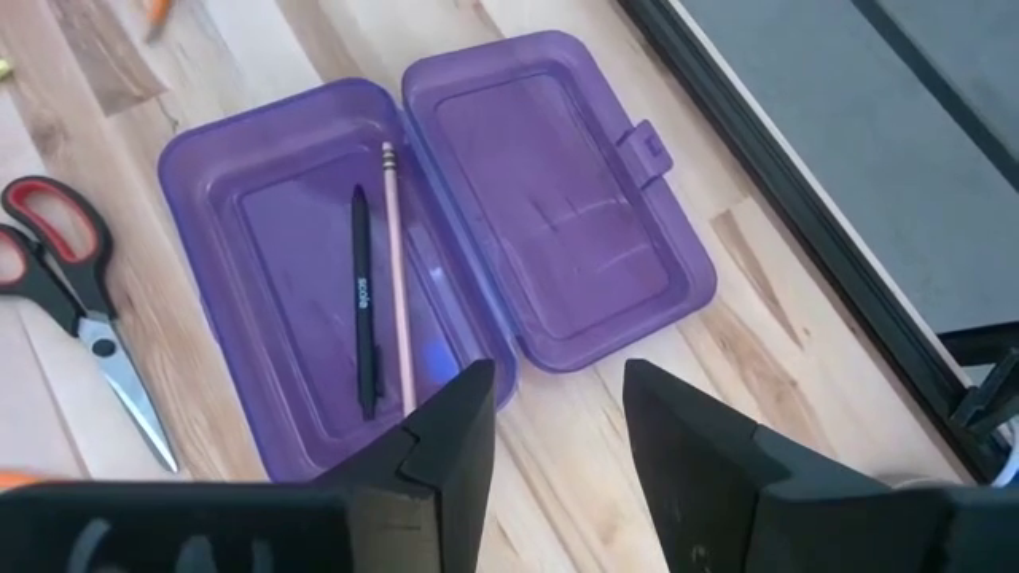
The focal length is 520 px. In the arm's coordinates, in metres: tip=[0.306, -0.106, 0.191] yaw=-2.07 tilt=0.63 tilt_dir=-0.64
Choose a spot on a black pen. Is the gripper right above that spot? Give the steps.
Black pen: pixel (370, 389)
Spot straight below the gripper: (492, 409)
Offset right in the picture ≈ -0.072 m
Offset up in the picture ≈ 0.010 m
Picture right, in the arm's axes = (cos(yaw), sin(yaw)) = (cos(-2.07), sin(-2.07)) = (-0.479, -0.878)
Picture up, in the arm's axes = (-sin(yaw), cos(yaw)) = (0.878, -0.479)
Move = offset right * picture right + offset up * picture up = -0.072 * (-0.479, -0.878) + 0.010 * (0.878, -0.479) = (0.043, 0.058) m
Goal = tip + move = (0.306, -0.106) + (0.043, 0.058) = (0.349, -0.048) m
Length of the move = sqrt(0.043^2 + 0.058^2) = 0.072 m
Lined up (within 0.02 m)? 0.072 >= 0.02, so no
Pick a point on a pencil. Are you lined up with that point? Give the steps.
Pencil: pixel (408, 392)
Spot straight below the gripper: (492, 409)
Offset right in the picture ≈ -0.050 m
Offset up in the picture ≈ 0.009 m
Picture right, in the arm's axes = (cos(yaw), sin(yaw)) = (cos(-2.07), sin(-2.07)) = (-0.479, -0.878)
Picture up, in the arm's axes = (-sin(yaw), cos(yaw)) = (0.878, -0.479)
Move = offset right * picture right + offset up * picture up = -0.050 * (-0.479, -0.878) + 0.009 * (0.878, -0.479) = (0.032, 0.040) m
Goal = tip + move = (0.306, -0.106) + (0.032, 0.040) = (0.338, -0.066) m
Length of the move = sqrt(0.032^2 + 0.040^2) = 0.051 m
Lined up (within 0.02 m)? 0.051 >= 0.02, so no
